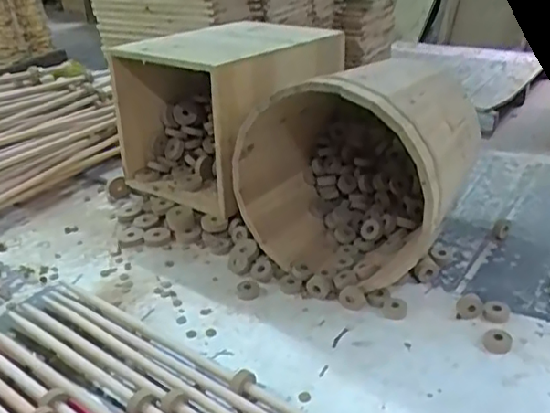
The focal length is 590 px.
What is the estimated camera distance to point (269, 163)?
695 mm

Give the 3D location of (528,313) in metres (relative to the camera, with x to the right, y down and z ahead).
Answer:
(0.255, 0.108, 0.592)

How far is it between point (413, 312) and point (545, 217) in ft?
0.857

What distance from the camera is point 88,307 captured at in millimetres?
647

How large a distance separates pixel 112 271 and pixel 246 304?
0.182 meters

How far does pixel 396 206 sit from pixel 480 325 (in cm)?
19.1

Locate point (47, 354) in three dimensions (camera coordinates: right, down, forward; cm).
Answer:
(-22.5, 14.7, 58.3)

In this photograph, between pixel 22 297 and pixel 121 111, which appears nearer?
pixel 22 297

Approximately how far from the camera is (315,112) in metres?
0.721

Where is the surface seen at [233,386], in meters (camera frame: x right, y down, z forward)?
(-0.036, 0.157, 0.517)

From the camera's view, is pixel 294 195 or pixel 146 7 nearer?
pixel 294 195

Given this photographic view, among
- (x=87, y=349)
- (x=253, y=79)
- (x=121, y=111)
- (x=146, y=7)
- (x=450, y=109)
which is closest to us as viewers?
(x=87, y=349)

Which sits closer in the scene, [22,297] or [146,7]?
[22,297]

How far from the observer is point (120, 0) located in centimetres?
130.2

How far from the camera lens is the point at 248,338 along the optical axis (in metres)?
0.595

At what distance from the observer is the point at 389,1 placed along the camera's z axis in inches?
70.41

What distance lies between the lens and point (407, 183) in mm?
708

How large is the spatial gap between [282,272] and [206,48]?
36.3cm

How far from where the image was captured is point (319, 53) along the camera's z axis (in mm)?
799

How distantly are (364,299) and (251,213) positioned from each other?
16.3cm

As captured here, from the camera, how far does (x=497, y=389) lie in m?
0.512

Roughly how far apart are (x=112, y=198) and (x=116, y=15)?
0.643m

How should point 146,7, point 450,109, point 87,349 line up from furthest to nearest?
1. point 146,7
2. point 450,109
3. point 87,349
